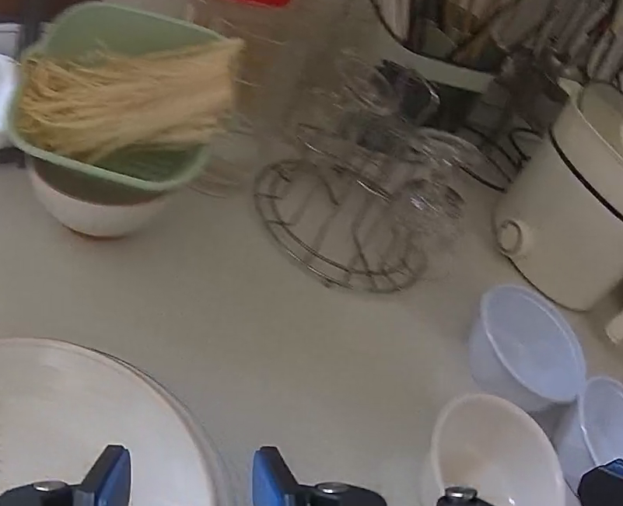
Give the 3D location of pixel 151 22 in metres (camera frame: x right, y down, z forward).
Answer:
(-0.108, -0.169, 0.389)

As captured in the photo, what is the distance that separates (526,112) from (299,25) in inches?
15.97

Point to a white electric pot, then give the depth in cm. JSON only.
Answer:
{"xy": [593, 186], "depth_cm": 52.2}

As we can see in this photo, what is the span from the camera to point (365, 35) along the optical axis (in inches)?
22.01

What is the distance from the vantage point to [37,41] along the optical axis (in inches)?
14.37

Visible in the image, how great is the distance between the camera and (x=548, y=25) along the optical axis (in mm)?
648

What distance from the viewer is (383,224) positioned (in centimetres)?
56.3

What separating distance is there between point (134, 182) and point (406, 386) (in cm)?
25.0

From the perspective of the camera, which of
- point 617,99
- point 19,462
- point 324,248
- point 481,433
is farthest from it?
point 617,99

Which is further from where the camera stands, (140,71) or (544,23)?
(544,23)

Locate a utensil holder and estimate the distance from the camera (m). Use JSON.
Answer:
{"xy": [437, 31], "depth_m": 0.571}

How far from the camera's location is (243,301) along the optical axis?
0.431m

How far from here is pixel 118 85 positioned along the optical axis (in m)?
0.348

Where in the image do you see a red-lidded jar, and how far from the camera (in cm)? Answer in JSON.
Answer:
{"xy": [245, 16], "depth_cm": 47.9}

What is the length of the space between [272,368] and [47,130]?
0.223 meters

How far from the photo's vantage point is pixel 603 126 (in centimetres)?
53.7

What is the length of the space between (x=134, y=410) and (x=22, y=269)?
0.505ft

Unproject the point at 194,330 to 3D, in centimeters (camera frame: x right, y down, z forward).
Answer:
(-8.1, 5.3, 39.6)

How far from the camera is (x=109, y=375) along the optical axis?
0.292m

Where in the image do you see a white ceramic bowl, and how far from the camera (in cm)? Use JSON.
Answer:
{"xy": [494, 458], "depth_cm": 39.8}

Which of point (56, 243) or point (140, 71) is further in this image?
point (56, 243)
